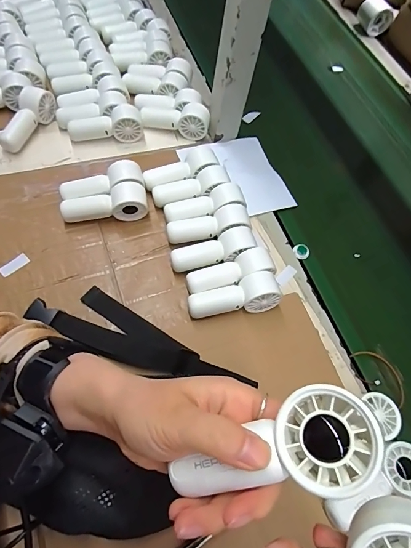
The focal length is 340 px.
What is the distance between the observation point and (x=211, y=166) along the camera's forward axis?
18.71 inches

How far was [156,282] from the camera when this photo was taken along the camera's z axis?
0.437 metres

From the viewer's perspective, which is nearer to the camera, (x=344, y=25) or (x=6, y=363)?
(x=6, y=363)

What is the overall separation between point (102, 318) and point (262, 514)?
291mm

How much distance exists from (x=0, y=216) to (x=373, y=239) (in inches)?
27.15

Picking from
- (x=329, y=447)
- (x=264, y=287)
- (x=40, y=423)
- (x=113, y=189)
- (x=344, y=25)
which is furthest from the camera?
(x=344, y=25)

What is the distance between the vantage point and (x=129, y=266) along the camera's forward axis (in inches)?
17.63

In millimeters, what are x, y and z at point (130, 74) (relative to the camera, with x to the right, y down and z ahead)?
(-128, -339, 581)

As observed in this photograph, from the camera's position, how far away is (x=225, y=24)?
1.422 feet

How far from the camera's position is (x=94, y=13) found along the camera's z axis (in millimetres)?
658

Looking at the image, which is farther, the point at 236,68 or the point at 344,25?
the point at 344,25

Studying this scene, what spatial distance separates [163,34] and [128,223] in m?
0.382

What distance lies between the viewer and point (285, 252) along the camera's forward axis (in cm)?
48.7

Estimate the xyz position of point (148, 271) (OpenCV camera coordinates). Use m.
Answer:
(-0.074, -0.004, 0.445)

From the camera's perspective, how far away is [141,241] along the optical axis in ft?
1.524

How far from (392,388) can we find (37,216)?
50.6 centimetres

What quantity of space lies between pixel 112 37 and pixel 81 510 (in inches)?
28.31

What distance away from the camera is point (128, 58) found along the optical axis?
599mm

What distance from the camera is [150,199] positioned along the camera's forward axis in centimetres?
49.5

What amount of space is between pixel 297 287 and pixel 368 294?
0.375m

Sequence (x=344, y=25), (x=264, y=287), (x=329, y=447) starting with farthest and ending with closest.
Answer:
1. (x=344, y=25)
2. (x=264, y=287)
3. (x=329, y=447)

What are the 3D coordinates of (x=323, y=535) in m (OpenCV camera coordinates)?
(0.058, 0.128, 0.167)
